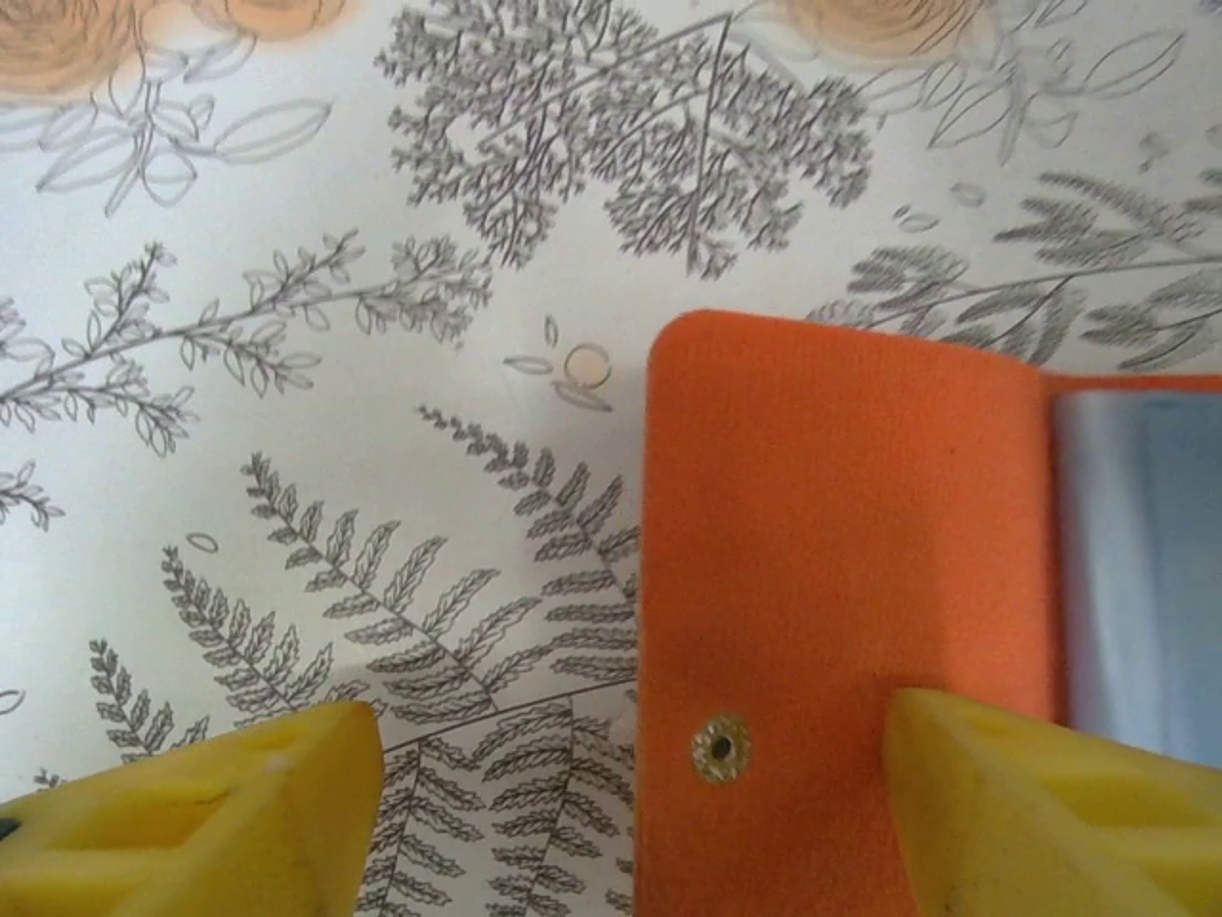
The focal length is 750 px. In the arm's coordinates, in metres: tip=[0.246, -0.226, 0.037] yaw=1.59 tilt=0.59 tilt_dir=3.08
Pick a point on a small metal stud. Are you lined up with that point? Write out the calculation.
Small metal stud: at (722, 744)
Spot straight below the gripper: (631, 732)
Offset right in the image ≈ 0.011 m
Offset up in the image ≈ -0.002 m
Image right, in the arm's axes = (cos(yaw), sin(yaw)) = (cos(1.59), sin(1.59)) = (-0.019, 1.000)
Image up, in the arm's axes = (-sin(yaw), cos(yaw)) = (-1.000, -0.019)
Move = offset right × image right + offset up × image up = 0.011 × (-0.019, 1.000) + (-0.002) × (-1.000, -0.019) = (0.002, 0.011) m
New position = tip + move = (0.246, -0.226) + (0.002, 0.011) = (0.248, -0.215) m
Distance to move = √(0.002² + 0.011²) = 0.011 m
Lined up (within 0.02 m)? 0.011 < 0.02, so yes
